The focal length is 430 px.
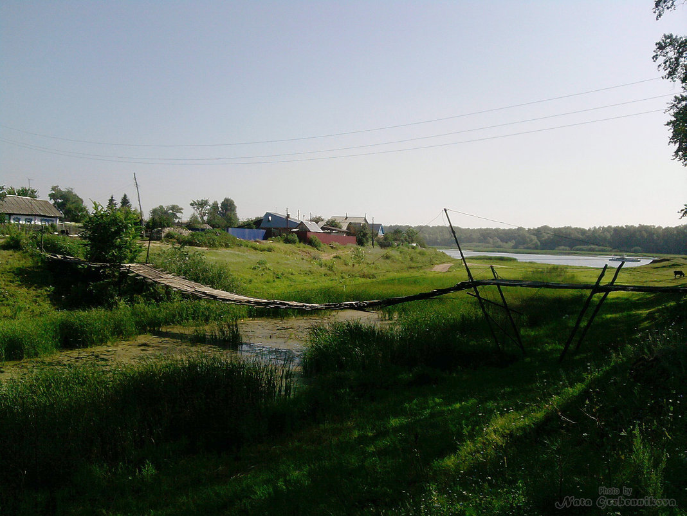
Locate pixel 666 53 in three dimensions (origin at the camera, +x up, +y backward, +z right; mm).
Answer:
(6322, -13335, 9993)

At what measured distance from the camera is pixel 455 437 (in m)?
4.57

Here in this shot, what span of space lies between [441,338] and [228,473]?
540 cm

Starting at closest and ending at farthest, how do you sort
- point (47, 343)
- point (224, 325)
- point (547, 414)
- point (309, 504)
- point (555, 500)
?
point (555, 500) < point (309, 504) < point (547, 414) < point (47, 343) < point (224, 325)

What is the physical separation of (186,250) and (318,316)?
7.38 meters

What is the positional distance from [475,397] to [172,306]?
10269 millimetres

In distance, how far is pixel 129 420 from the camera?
557 cm

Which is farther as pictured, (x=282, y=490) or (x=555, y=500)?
(x=282, y=490)

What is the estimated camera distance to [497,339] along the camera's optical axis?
942 cm

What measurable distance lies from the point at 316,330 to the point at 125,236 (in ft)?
30.5

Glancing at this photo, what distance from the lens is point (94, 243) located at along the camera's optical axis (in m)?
15.2

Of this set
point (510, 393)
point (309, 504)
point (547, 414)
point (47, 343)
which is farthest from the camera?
point (47, 343)

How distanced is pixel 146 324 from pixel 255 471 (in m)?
9.02

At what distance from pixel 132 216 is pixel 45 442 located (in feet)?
40.4

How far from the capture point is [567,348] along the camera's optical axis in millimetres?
7924

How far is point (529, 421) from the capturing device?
4.46m

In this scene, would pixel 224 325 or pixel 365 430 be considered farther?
pixel 224 325

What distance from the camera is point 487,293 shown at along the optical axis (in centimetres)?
1478

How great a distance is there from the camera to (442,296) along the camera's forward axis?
53.5 ft

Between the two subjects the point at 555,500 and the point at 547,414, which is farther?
the point at 547,414

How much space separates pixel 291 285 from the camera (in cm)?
2131

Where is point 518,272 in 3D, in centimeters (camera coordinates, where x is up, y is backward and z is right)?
(-58, -1768, 716)

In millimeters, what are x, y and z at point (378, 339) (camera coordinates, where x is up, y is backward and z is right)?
(-1743, -9196, 749)
